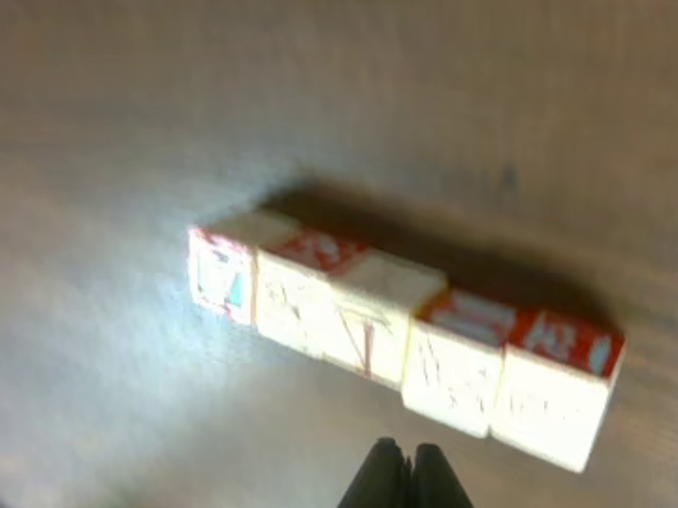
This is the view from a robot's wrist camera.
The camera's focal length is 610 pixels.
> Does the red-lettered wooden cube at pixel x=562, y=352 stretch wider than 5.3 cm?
no
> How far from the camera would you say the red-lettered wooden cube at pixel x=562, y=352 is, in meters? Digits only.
0.175
